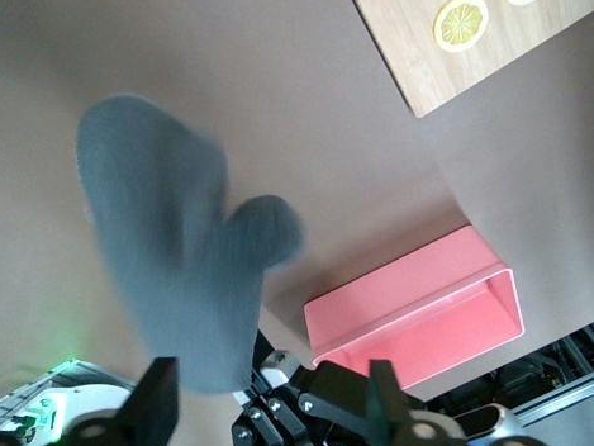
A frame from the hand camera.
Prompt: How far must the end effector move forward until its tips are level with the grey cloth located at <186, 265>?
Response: 114 millimetres or so.

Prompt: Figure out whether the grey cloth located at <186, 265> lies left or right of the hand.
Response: Left, as far as I can tell.

